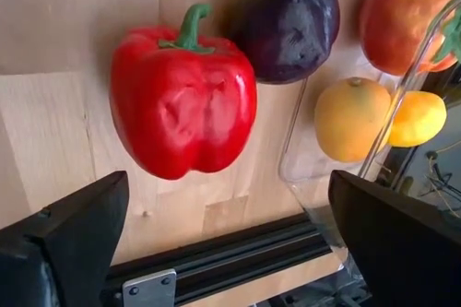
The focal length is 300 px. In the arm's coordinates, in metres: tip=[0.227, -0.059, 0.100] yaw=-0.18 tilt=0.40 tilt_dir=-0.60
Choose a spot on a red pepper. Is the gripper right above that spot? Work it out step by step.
Red pepper: at (182, 96)
Going straight down, the gripper lands at: (188, 139)
Gap right in the image ~ -0.003 m
Gap up in the image ~ 0.022 m
Image right, in the arm's axes = (cos(yaw), sin(yaw)) = (cos(-0.18), sin(-0.18)) = (0.984, -0.179)
Image up, in the arm's axes = (-sin(yaw), cos(yaw)) = (0.179, 0.984)
Move = gap right * image right + gap up * image up = -0.003 * (0.984, -0.179) + 0.022 * (0.179, 0.984) = (0.001, 0.022) m
New position = tip + move = (0.227, -0.059) + (0.001, 0.022) = (0.228, -0.037) m
Distance to move = sqrt(0.001**2 + 0.022**2) = 0.022 m
Lined up (within 0.02 m)? 0.022 >= 0.02, so no
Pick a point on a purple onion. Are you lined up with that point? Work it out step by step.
Purple onion: at (287, 25)
Going straight down, the gripper lands at: (188, 139)
Gap right in the image ~ 0.066 m
Gap up in the image ~ 0.045 m
Image right, in the arm's axes = (cos(yaw), sin(yaw)) = (cos(-0.18), sin(-0.18)) = (0.984, -0.179)
Image up, in the arm's axes = (-sin(yaw), cos(yaw)) = (0.179, 0.984)
Move = gap right * image right + gap up * image up = 0.066 * (0.984, -0.179) + 0.045 * (0.179, 0.984) = (0.073, 0.032) m
New position = tip + move = (0.227, -0.059) + (0.073, 0.032) = (0.300, -0.027) m
Distance to move = sqrt(0.073**2 + 0.032**2) = 0.080 m
Lined up (within 0.02 m)? 0.080 >= 0.02, so no
